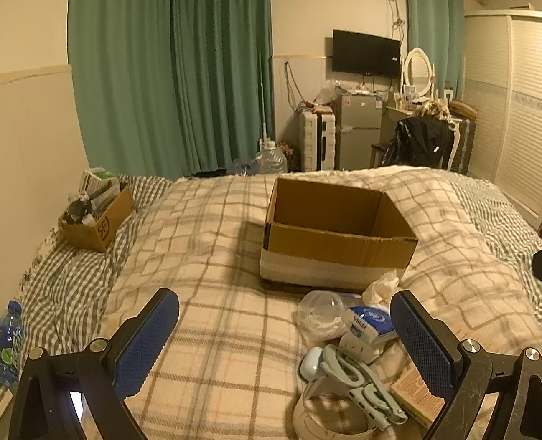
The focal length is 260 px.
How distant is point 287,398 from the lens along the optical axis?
0.663ft

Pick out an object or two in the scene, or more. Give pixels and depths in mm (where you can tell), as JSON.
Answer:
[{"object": "small cardboard box", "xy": [97, 216], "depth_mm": 565}, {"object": "white cap", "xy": [332, 421], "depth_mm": 187}, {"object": "blue bottle", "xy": [8, 346]}, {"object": "clear plastic lid", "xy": [321, 312]}, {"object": "blue tissue pack", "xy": [371, 323], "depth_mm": 239}]

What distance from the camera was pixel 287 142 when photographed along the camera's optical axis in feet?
7.489

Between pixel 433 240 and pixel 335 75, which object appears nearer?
pixel 433 240

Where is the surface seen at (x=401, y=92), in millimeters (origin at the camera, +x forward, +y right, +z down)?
(2099, 1291, -1274)

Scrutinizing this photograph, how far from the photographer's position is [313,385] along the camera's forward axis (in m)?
0.220

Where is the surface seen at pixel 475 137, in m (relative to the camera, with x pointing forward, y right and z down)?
(2.070, 2.258, -0.923)

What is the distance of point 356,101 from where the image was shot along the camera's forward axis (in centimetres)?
194.6

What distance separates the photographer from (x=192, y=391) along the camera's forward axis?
0.183 m

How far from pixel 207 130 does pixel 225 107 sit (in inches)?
10.95

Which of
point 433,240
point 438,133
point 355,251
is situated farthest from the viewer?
point 438,133

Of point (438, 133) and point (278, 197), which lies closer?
point (278, 197)

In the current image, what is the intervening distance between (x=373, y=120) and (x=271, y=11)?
141.7 cm

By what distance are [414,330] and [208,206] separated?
0.509 metres

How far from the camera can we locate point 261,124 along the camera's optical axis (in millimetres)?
2429

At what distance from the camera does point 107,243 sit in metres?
0.584

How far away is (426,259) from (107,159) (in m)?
1.312

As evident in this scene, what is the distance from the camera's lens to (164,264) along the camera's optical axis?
396mm
